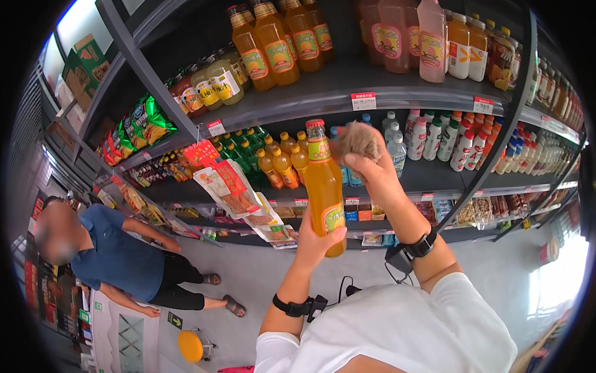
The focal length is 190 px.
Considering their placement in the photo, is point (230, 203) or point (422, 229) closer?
point (422, 229)

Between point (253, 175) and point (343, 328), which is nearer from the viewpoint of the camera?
point (343, 328)

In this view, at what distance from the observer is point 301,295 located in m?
0.354

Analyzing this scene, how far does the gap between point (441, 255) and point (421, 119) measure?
0.467 meters

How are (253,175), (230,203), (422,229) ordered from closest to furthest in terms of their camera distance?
1. (422,229)
2. (230,203)
3. (253,175)

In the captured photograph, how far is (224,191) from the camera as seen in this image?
0.622 metres

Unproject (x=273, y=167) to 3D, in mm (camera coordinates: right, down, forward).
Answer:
(-92, -72, 709)

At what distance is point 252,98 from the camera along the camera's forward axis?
0.487 metres

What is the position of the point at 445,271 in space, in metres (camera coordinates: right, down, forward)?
(0.288, 0.161, 0.265)

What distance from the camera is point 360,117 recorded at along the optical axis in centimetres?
67.5

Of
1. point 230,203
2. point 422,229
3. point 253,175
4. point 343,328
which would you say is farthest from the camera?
point 253,175

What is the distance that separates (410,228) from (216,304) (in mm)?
1483

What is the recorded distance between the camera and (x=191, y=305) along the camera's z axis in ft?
3.376

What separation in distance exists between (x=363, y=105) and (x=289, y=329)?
50.5cm

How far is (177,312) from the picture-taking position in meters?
1.356

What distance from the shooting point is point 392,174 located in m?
0.268

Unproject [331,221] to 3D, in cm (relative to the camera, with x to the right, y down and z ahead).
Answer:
(5.6, 5.9, 32.3)

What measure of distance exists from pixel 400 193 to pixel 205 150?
50.1 cm

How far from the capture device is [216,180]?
598 mm

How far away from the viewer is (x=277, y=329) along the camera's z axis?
335 millimetres

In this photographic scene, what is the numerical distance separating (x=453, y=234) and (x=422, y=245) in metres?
0.835

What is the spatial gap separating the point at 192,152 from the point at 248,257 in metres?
1.269
